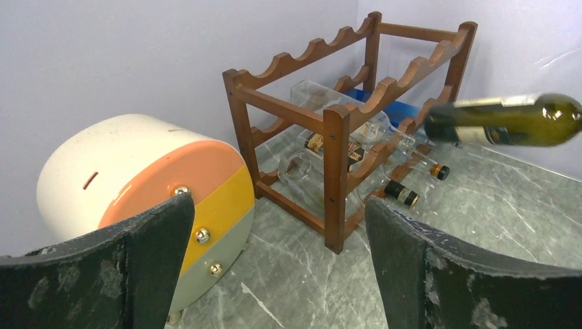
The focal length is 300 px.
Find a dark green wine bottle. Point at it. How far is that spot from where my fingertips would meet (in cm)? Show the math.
Where the fingertips would meet: pixel (278, 201), depth ≈ 14.9 cm
Dark green wine bottle: pixel (530, 120), depth ≈ 38.7 cm
Ahead = object depth - fingertip depth = 38.7 - 14.9 = 23.8 cm
Right of the fingertips ≈ 32.3 cm
Down from the fingertips ≈ -7.8 cm
Distance = √(ahead² + right² + down²) = √(23.8² + 32.3² + (-7.8)²) = 40.9 cm
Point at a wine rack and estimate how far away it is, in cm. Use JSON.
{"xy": [334, 123], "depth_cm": 34.4}
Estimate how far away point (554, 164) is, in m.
0.636
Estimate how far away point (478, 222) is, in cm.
52.4
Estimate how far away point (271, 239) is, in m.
0.534
